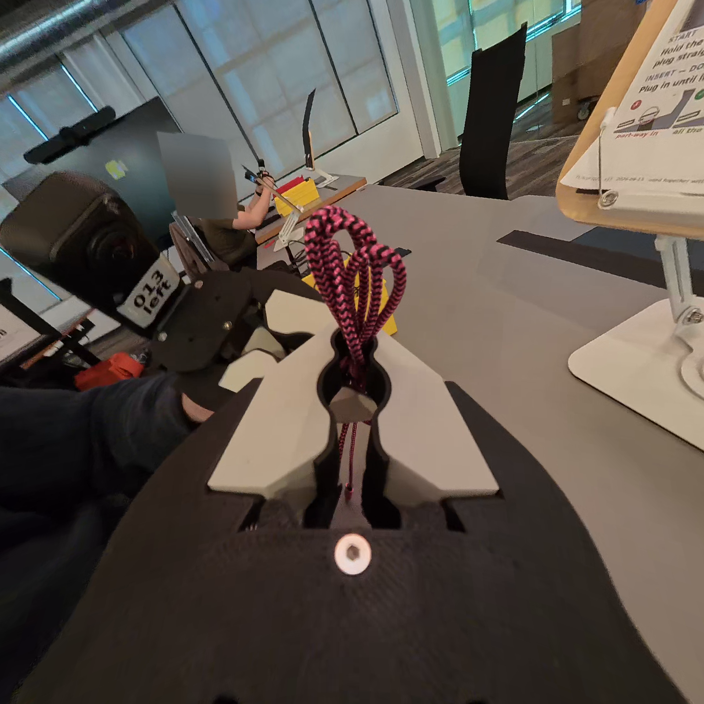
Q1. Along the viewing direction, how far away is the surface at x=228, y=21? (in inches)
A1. 143.1 in

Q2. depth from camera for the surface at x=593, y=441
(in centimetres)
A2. 27.3 cm

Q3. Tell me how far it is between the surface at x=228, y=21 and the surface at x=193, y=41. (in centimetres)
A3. 49.9 cm

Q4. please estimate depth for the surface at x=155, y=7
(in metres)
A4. 3.395 m

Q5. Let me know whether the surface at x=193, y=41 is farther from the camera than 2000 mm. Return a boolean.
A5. true

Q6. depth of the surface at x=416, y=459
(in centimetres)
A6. 7.0 cm

